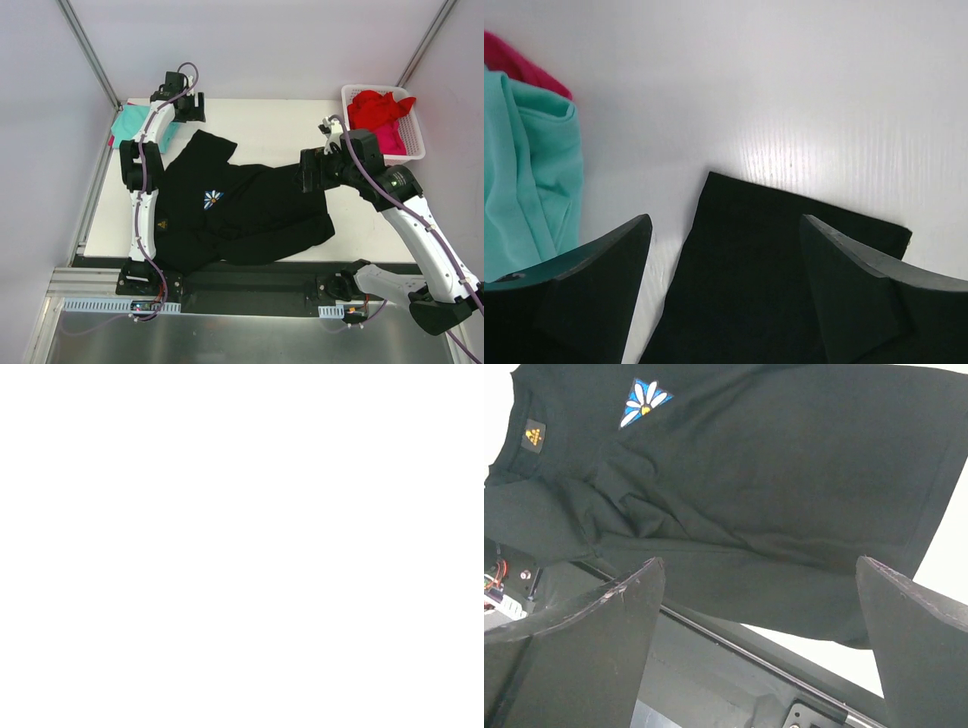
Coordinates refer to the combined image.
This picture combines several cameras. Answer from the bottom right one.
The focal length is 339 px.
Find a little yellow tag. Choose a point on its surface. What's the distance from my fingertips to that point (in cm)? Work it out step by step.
Where the fingertips would meet: at (759, 564), depth ≈ 14.9 cm
Little yellow tag: at (534, 437), depth ≈ 50.4 cm
Ahead = object depth − fingertip depth = 50.4 − 14.9 = 35.5 cm
Right of the fingertips ≈ -34.3 cm
Down from the fingertips ≈ -14.8 cm
Straight-line distance = √(ahead² + right² + down²) = √(35.5² + (-34.3)² + (-14.8)²) = 51.5 cm
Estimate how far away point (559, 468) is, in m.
0.49
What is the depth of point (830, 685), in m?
0.41
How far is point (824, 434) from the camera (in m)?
0.39
